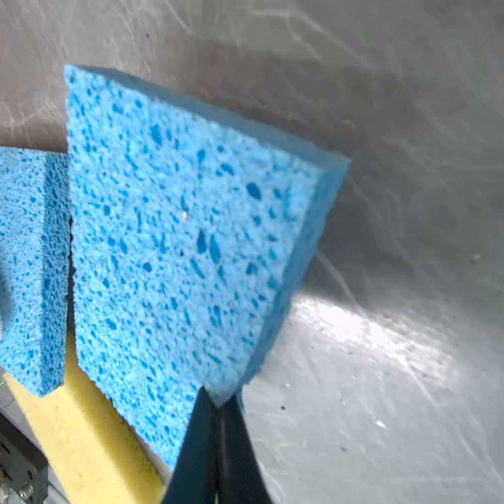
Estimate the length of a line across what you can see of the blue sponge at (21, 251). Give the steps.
True size: about 12.0 cm
Edge pixels: (18, 148), (26, 388)
Size in the image = sqrt((26 - 18)^2 + (388 - 148)^2) = 240 px
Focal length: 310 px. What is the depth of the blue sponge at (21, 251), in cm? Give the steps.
Distance = focal length * true size / size in the image = 310 * 12.0 / 240 = 15.5 cm
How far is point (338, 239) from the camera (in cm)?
10.9
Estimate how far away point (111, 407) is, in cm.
19.6
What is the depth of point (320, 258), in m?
0.114
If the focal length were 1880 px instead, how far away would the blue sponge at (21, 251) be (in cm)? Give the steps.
Distance = focal length * true size / size in the image = 1880 * 12.0 / 240 = 94.0 cm
